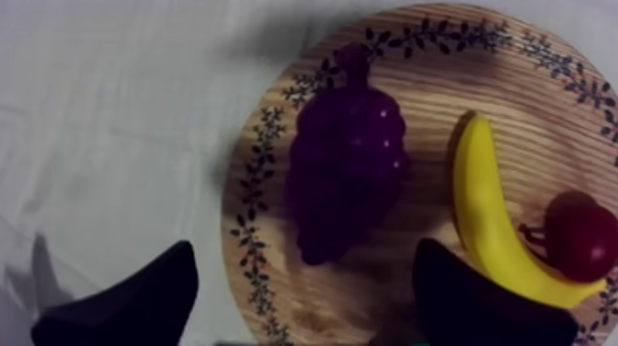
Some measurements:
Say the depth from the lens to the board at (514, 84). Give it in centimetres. The board at (514, 84) sits about 18.9 cm away.
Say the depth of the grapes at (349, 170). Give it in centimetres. The grapes at (349, 170) sits about 18.0 cm away.
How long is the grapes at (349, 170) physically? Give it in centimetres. It measures roughly 13.0 cm.
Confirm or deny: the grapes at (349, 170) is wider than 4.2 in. no
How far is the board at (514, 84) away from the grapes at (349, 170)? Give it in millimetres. Around 117 mm, point to point.
